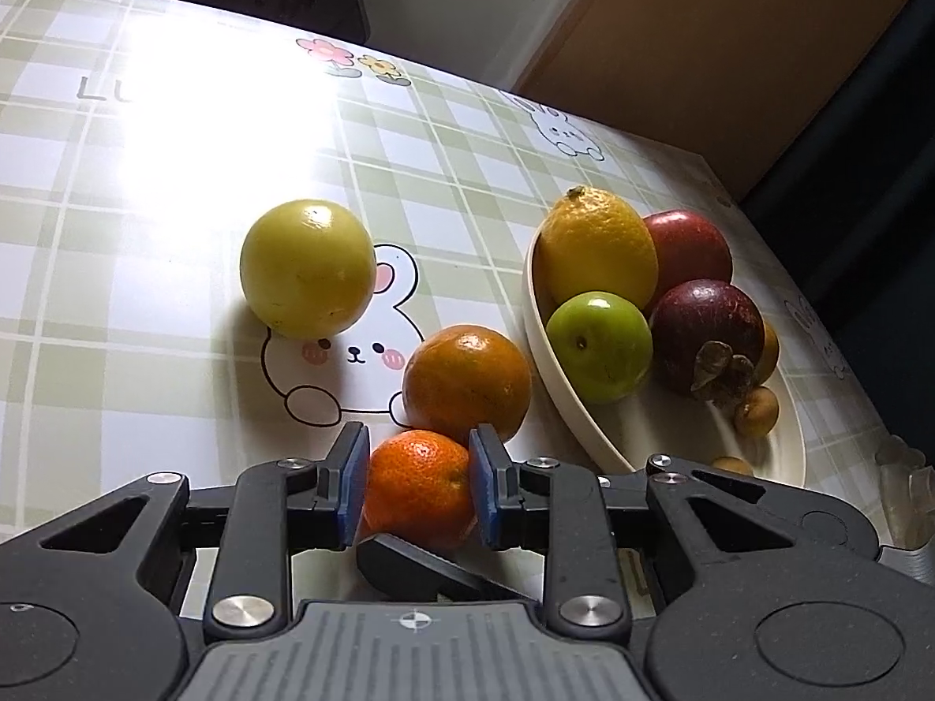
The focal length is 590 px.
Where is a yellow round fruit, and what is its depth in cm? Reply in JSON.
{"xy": [306, 266], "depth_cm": 17.6}
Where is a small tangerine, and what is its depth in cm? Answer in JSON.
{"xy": [420, 488], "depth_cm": 15.2}
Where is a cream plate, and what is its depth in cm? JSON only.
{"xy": [575, 420], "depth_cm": 20.9}
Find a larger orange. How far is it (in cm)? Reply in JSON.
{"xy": [469, 382], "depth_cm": 17.6}
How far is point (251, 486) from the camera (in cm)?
9.4
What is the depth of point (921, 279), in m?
0.432
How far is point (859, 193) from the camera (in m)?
0.526
